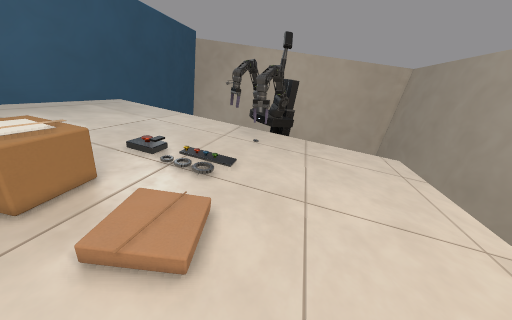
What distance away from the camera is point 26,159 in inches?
17.73

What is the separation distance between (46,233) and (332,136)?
185.31 inches

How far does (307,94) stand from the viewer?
429.1 centimetres

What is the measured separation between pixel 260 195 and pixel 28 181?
0.64 meters

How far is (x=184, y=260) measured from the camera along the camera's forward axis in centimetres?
37.4

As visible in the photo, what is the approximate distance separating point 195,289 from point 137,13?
2879mm

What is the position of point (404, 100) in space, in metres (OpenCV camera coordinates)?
(2.946, -1.180, 3.706)

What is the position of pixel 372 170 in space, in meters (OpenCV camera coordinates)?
(0.739, 0.067, 1.185)

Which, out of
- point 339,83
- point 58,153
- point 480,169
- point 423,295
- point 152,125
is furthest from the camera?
point 339,83

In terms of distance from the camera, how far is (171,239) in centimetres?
40.9

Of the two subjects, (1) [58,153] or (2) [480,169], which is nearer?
(1) [58,153]

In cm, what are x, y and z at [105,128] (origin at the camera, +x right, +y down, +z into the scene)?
(-88.9, -18.6, 110.4)

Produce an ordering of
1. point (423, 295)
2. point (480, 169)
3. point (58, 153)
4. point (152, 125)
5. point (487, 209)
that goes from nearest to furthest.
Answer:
point (423, 295), point (58, 153), point (152, 125), point (487, 209), point (480, 169)

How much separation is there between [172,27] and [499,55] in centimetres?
395.5

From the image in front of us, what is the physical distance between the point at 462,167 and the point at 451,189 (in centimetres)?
27.5

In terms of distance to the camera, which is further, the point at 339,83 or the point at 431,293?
the point at 339,83

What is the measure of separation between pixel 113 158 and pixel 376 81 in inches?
184.08

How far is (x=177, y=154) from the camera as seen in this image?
3.065 feet

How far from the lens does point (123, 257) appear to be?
371 mm

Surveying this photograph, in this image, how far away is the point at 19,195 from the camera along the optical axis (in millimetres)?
451

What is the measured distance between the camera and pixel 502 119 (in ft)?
6.00

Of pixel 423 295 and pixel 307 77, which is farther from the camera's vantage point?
pixel 307 77

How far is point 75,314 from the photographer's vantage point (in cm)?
30.6
